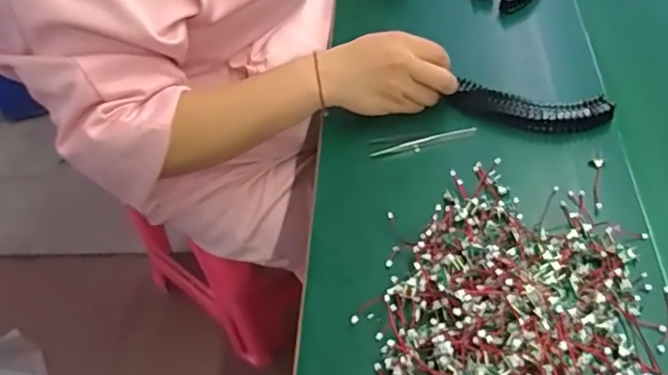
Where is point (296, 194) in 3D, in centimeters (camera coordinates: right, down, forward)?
(-4.5, 0.8, 71.8)

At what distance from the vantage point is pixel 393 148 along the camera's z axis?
561 mm

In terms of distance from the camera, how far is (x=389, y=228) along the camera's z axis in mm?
499

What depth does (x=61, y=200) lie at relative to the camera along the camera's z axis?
157.0 cm

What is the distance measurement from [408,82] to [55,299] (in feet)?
3.800

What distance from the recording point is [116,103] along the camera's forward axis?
0.542 metres

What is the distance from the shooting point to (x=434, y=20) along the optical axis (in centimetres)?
69.8

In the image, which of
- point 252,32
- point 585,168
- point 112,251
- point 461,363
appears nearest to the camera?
point 461,363

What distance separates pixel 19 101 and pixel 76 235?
0.523 metres

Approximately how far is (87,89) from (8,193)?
1283mm

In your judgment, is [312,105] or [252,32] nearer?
[312,105]

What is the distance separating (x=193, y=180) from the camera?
2.466 ft

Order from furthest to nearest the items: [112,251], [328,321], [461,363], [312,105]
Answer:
[112,251]
[312,105]
[328,321]
[461,363]

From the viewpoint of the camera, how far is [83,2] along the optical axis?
500 mm

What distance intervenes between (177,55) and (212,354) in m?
0.830

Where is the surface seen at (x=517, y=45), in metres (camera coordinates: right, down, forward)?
(0.227, -0.175, 0.674)

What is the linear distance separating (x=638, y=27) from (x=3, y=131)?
1869 millimetres

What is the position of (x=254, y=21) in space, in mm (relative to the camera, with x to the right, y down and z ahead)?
(-85, -182, 627)

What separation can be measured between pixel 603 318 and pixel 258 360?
893 mm

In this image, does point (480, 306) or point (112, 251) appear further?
point (112, 251)

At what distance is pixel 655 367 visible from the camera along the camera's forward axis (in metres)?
0.392

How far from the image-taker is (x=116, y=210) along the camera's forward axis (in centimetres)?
151.9

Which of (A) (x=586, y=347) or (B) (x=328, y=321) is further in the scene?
(B) (x=328, y=321)
